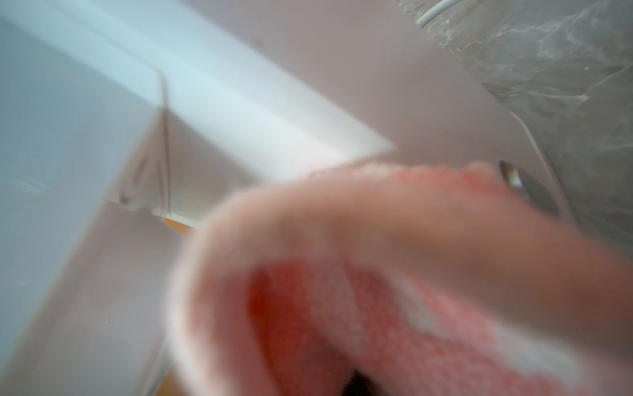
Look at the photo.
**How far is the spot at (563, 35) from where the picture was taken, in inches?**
5.1 in

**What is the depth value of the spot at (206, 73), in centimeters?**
4.7 cm

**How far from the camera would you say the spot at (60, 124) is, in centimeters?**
5.0 cm

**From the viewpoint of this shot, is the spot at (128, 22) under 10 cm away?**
Yes

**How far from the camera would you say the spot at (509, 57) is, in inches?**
6.0 in

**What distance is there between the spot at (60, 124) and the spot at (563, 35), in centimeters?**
23.2 cm

